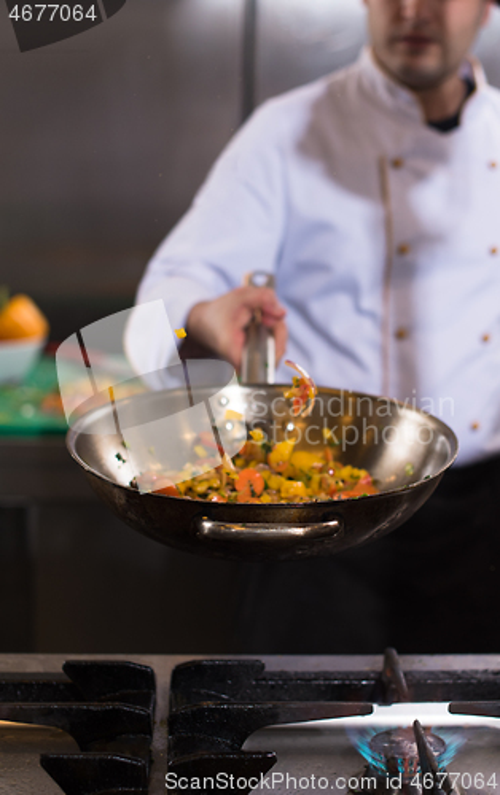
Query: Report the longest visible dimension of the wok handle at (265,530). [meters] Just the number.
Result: 0.11
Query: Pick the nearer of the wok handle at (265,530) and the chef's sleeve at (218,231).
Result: wok handle
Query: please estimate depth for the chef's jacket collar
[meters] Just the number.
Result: 1.42
